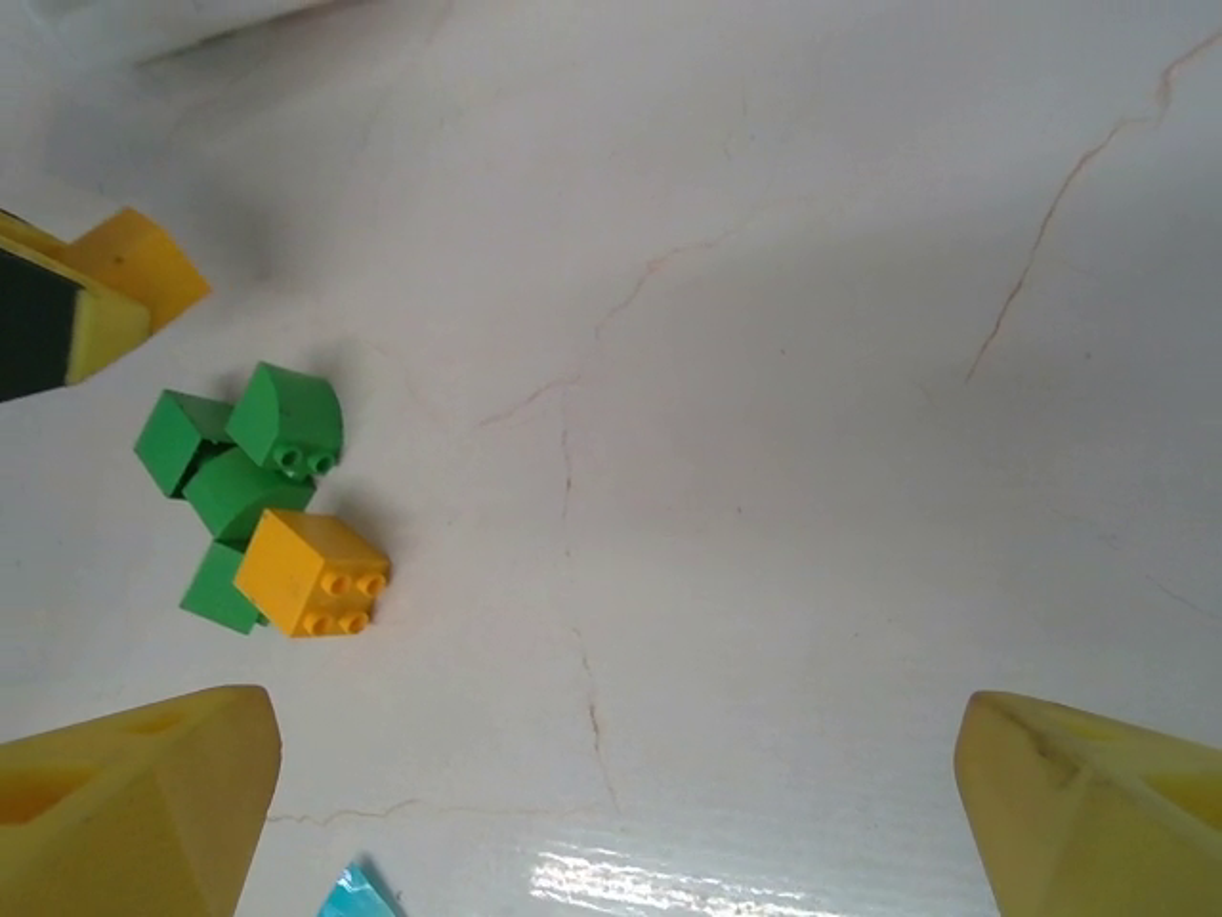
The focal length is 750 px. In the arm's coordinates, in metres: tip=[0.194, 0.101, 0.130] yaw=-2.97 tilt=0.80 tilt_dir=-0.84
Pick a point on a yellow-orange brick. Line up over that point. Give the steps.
Yellow-orange brick: pixel (312, 572)
Spot straight below the gripper: (834, 662)
Offset right in the picture ≈ -0.166 m
Offset up in the picture ≈ 0.024 m
Picture right, in the arm's axes = (cos(yaw), sin(yaw)) = (cos(-2.97), sin(-2.97)) = (-0.985, -0.171)
Picture up, in the arm's axes = (-sin(yaw), cos(yaw)) = (0.171, -0.985)
Move = offset right × picture right + offset up × picture up = -0.166 × (-0.985, -0.171) + 0.024 × (0.171, -0.985) = (0.168, 0.005) m
Goal = tip + move = (0.194, 0.101) + (0.168, 0.005) = (0.362, 0.106) m
Length of the move = √(0.168² + 0.005²) = 0.168 m
Lined up before the move (within 0.02 m)? 0.168 ≥ 0.02, so no
